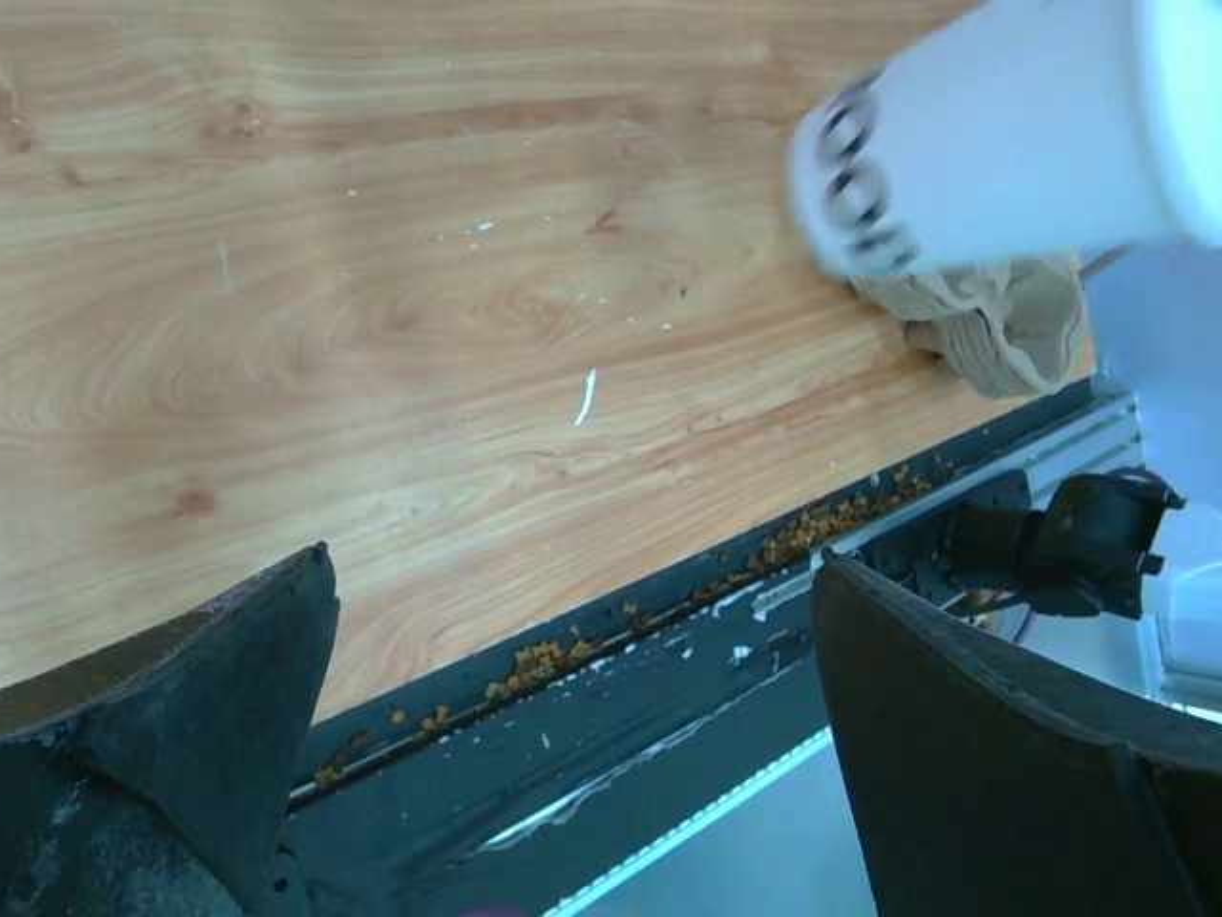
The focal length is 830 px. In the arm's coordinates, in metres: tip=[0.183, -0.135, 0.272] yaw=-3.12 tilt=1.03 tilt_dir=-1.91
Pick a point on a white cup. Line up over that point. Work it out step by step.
White cup: pixel (1062, 128)
Spot straight below the gripper: (278, 522)
Error right in the image ≈ 0.125 m
Error up in the image ≈ 0.104 m
Image right, in the arm's axes = (cos(yaw), sin(yaw)) = (cos(-3.12), sin(-3.12)) = (-1.000, -0.022)
Image up, in the arm's axes = (-sin(yaw), cos(yaw)) = (0.022, -1.000)
Move = error right * image right + error up * image up = 0.125 * (-1.000, -0.022) + 0.104 * (0.022, -1.000) = (-0.123, -0.107) m
Target = tip + move = (0.183, -0.135) + (-0.123, -0.107) = (0.060, -0.242) m
Distance to move = sqrt((-0.123)^2 + (-0.107)^2) = 0.163 m
Already lined up (within 0.02 m)? 0.163 >= 0.02, so no
